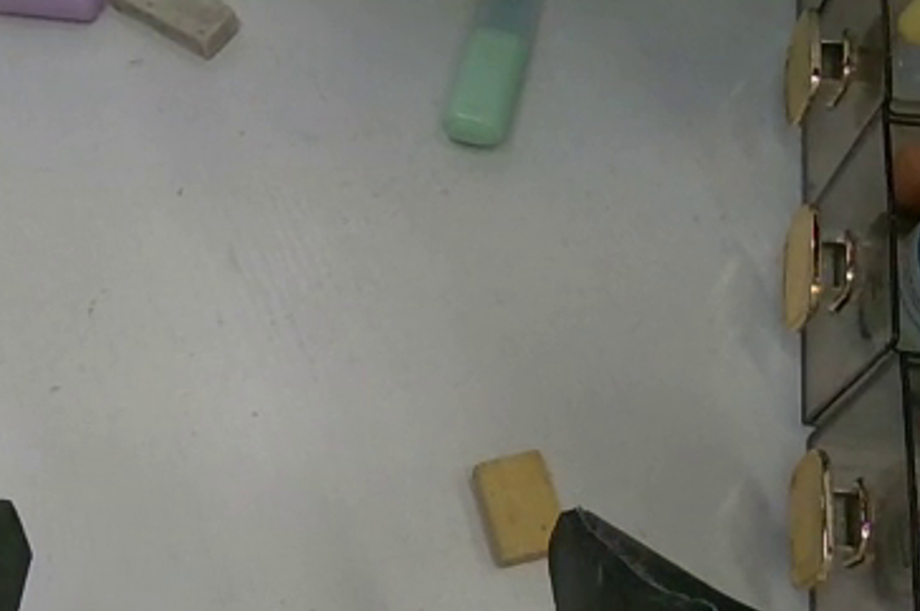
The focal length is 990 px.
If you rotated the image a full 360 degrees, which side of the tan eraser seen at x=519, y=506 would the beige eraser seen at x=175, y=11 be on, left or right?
left
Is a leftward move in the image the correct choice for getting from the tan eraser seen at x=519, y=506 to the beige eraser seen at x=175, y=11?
yes
